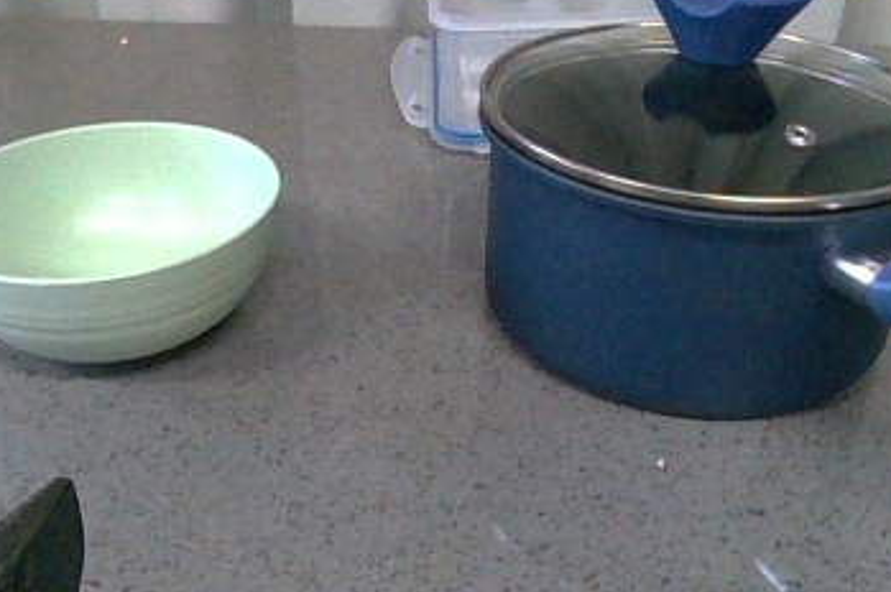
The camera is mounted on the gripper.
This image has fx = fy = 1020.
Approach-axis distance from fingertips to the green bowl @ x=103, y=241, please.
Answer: 0.303 metres more.
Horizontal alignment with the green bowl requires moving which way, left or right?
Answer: My answer: left.
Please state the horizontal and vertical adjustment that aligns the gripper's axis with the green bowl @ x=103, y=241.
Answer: Shift 0.133 metres left and 0.130 metres down.
